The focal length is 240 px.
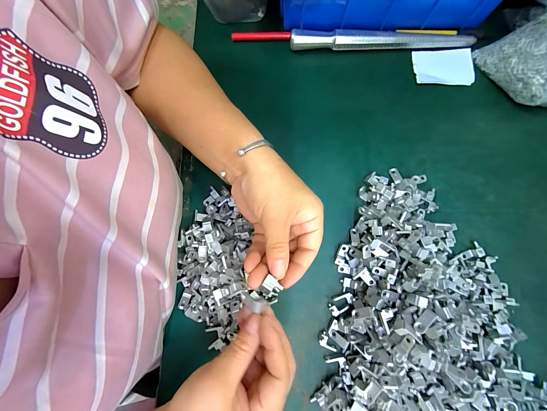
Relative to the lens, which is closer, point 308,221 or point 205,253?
point 308,221

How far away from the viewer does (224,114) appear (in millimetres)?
221

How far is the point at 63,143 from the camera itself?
14.4 centimetres

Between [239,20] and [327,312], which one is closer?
[327,312]

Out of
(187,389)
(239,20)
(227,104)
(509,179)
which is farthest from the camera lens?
(239,20)

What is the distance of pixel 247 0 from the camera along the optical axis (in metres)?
0.33

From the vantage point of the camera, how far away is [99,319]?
0.18m

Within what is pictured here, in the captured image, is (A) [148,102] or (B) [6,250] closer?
(B) [6,250]

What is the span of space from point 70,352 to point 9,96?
0.16 m

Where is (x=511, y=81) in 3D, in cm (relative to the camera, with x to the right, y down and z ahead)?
(29.1, -15.1, 29.2)

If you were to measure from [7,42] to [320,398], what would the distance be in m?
0.36

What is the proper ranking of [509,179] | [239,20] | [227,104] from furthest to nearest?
1. [239,20]
2. [509,179]
3. [227,104]

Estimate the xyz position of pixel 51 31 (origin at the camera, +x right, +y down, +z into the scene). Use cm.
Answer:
(-12.9, -10.1, 13.9)

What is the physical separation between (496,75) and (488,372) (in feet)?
1.12

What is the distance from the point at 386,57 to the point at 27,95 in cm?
38.0

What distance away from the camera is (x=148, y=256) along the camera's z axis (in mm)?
206

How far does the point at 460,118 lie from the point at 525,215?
0.459 feet

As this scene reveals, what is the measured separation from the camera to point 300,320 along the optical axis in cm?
27.5

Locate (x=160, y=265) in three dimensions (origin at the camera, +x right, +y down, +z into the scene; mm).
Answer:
(-103, 55, 218)

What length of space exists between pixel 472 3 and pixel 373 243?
0.31 meters

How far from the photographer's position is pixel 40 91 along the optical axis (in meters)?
0.13

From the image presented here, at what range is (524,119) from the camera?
0.31 meters

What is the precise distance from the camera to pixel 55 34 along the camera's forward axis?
14.1 centimetres
